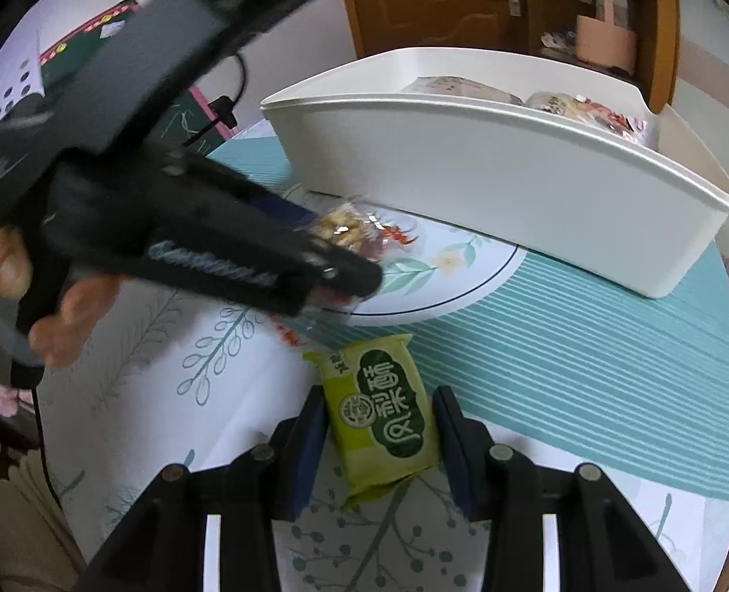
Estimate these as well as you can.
what depth is pixel (x=156, y=461) at
Report lengths in m.
~0.126 m
is pixel (x=366, y=203) closer than 0.1 m to the camera
no
does pixel (x=397, y=208) sit further than 0.09 m away from the lens
yes
Does the gap between the lens and pixel (x=518, y=81) exceed 0.1 m?
yes
